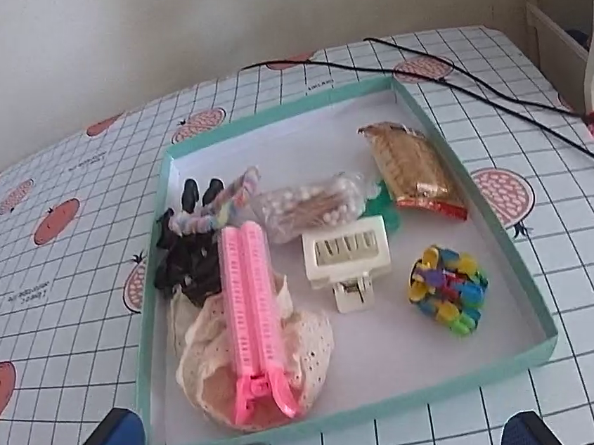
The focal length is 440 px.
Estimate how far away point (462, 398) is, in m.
0.22
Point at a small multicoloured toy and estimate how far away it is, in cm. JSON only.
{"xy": [446, 280], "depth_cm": 21.8}
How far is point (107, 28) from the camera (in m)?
0.52
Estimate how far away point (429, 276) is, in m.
0.22
